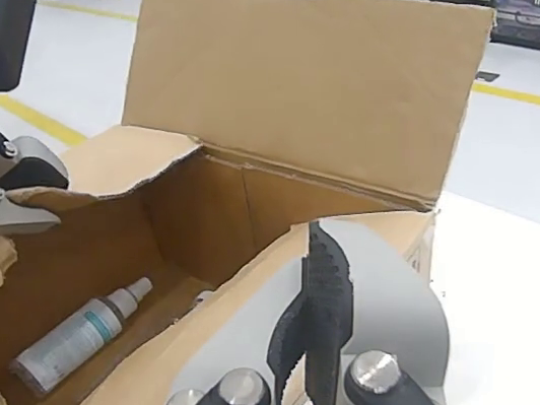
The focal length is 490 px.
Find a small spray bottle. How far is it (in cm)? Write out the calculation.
Position in the image: (81, 333)
Edge pixels: (24, 382), (147, 279)
Apparent span = sqrt((147 - 24)^2 + (382 - 279)^2) = 160 px
True span ≈ 12.7 cm
Depth = focal length * true span / apparent span = 490 * 12.7 / 160 = 38.9 cm
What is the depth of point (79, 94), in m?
2.596
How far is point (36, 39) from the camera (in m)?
3.590
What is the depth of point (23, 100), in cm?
262.7
